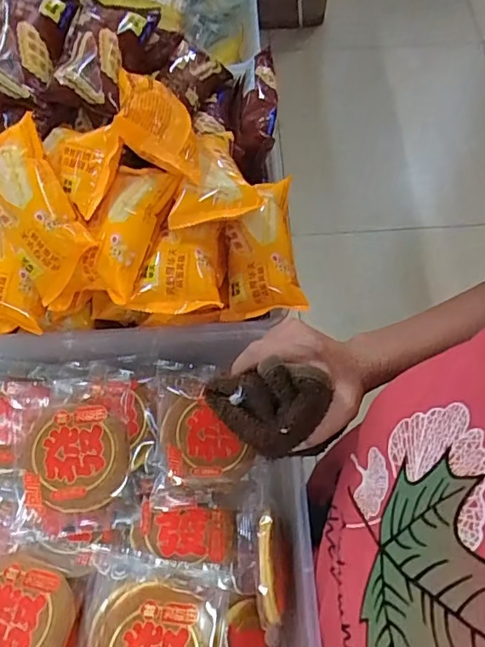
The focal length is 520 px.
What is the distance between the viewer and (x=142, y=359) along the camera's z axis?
421 mm

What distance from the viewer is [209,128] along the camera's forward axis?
404 millimetres

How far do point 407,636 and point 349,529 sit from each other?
2.81 inches

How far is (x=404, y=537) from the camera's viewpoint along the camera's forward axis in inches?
10.28

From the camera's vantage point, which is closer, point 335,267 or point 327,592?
point 327,592

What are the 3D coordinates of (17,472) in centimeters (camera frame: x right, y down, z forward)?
(-16.3, 10.8, 37.4)

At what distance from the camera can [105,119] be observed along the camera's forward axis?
1.259 feet

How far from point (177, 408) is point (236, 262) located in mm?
120

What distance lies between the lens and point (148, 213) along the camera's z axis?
0.365 m

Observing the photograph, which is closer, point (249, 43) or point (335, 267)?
point (249, 43)

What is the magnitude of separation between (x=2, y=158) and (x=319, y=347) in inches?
9.48

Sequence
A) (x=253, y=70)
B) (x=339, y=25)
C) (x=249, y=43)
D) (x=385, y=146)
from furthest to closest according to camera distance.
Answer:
(x=385, y=146) > (x=339, y=25) > (x=249, y=43) > (x=253, y=70)

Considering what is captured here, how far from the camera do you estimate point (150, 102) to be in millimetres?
332

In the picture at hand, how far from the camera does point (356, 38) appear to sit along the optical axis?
55.7 cm

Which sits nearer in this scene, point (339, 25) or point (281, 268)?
point (281, 268)

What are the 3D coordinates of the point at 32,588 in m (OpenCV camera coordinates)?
(-0.139, 0.176, 0.343)

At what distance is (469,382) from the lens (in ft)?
0.877

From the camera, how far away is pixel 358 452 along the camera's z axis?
318mm

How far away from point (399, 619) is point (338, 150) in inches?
29.06

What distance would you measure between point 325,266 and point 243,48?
0.568 metres

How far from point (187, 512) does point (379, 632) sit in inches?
6.64

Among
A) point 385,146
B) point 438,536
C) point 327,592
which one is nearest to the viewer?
point 438,536

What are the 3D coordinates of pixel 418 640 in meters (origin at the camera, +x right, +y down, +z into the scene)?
(0.081, 0.145, 0.237)
